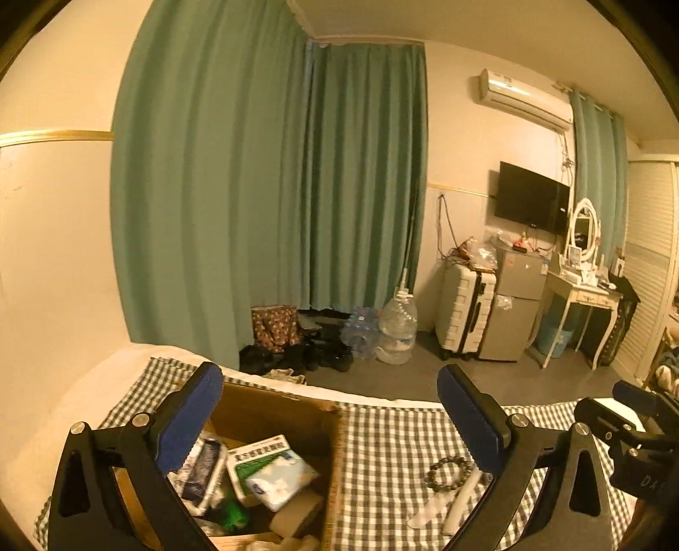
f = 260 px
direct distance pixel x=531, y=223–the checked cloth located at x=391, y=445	78.0 inches.
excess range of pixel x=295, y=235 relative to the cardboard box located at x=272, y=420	62.9 inches.
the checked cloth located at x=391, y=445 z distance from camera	15.1 inches.
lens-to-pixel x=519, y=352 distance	60.0 inches.
